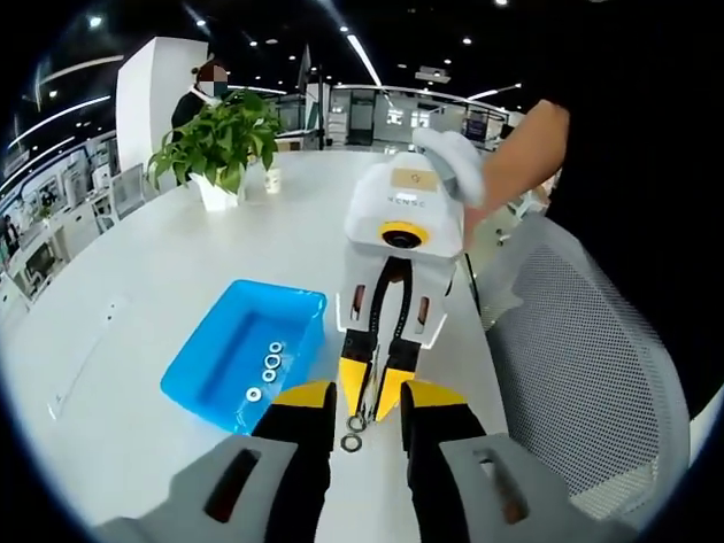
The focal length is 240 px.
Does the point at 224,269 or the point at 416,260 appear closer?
the point at 416,260

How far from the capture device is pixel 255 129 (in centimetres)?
49.3

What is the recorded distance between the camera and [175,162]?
0.451m

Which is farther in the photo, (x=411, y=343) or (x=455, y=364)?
(x=455, y=364)

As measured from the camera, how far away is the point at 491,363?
246 millimetres

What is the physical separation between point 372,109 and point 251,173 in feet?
17.792

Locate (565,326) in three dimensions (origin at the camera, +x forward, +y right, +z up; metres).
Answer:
(0.195, 0.228, -0.062)

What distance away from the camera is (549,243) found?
253 millimetres

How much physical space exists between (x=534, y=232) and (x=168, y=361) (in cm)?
51.8

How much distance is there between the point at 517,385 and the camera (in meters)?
0.223

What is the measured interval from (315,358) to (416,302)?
0.140 metres

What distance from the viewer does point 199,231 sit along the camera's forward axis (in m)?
0.491

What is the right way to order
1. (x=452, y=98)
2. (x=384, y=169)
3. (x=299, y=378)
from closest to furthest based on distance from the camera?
(x=384, y=169)
(x=299, y=378)
(x=452, y=98)

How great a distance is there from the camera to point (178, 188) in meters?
0.878

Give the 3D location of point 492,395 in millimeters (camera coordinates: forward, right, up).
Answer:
(209, 140, -134)

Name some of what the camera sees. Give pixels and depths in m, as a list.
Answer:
- washer [352, 442]: 0.174 m

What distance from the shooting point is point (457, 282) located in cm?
37.3

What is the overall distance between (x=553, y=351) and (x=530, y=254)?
14.7 cm
